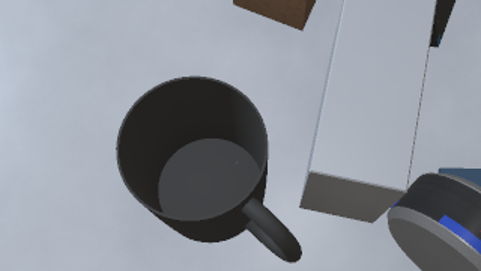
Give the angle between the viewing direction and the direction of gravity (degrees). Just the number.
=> 19
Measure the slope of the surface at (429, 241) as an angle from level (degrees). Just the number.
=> 90
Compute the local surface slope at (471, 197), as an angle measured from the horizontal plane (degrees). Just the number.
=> 25
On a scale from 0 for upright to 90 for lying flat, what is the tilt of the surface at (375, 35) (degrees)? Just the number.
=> 90
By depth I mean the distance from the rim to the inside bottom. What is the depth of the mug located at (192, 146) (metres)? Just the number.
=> 0.09
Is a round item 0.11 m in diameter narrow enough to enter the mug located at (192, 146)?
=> No.
